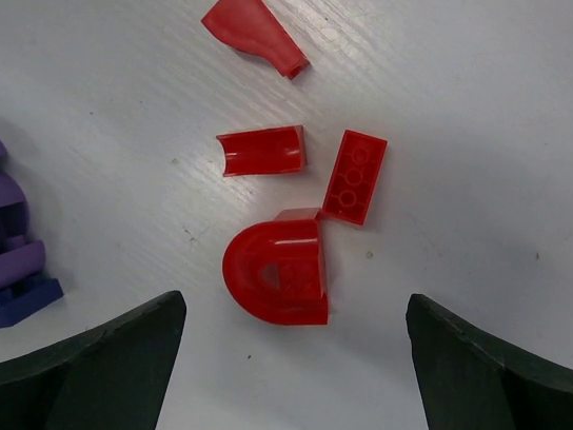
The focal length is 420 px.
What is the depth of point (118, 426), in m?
0.101
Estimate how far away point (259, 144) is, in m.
0.150
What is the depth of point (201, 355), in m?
0.195
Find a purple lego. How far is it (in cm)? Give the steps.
Location: (6, 287)
Edge pixels: (13, 180), (13, 324)
Size in the image = 324 - 180 = 144 px
Actual size: about 6.1 cm
Depth = focal length * actual size / size in the image = 420 * 6.1 / 144 = 17.8 cm
